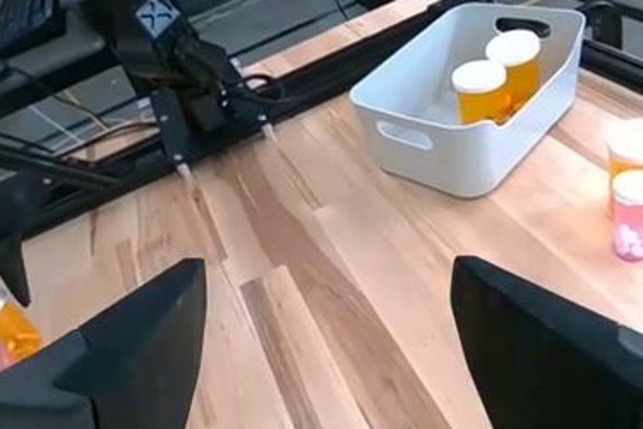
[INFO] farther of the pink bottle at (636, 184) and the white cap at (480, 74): white cap
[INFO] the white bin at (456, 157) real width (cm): 22.1
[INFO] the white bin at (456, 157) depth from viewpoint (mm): 444
